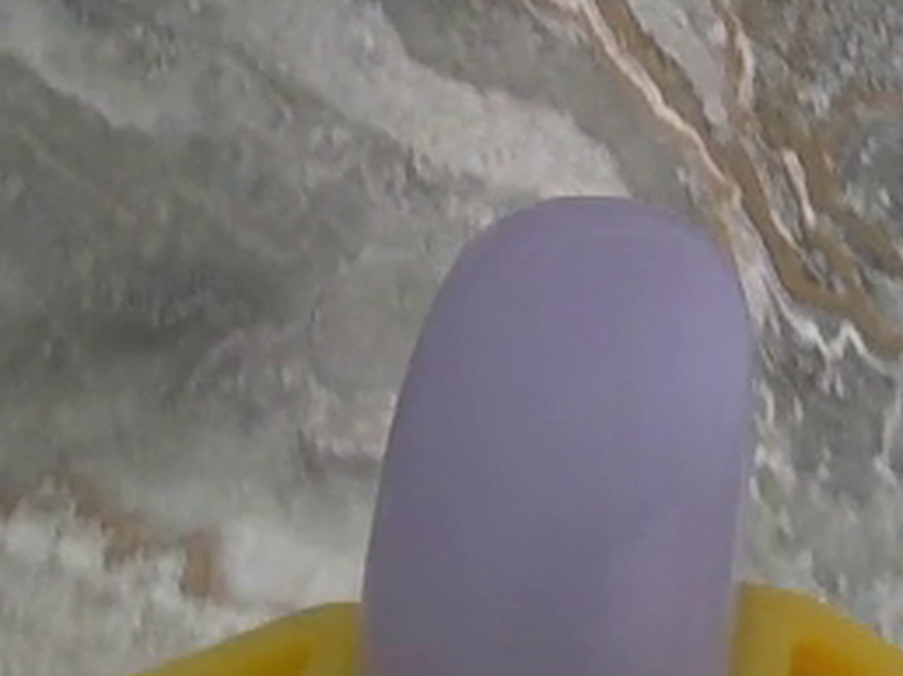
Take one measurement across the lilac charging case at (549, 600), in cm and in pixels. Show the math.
Physical span ≈ 1.9 cm
Edges: (366, 580), (728, 621)
Span in pixels = √((728 - 366)² + (621 - 580)²) = 364 px
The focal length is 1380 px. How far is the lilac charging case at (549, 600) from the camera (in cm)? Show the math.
Depth = focal length × physical span / span in pixels = 1380 × 1.9 / 364 = 7.2 cm
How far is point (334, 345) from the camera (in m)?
0.142
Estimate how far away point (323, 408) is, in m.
0.141
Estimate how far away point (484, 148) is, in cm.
15.1
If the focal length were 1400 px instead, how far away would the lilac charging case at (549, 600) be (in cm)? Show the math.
Depth = focal length × physical span / span in pixels = 1400 × 1.9 / 364 = 7.3 cm
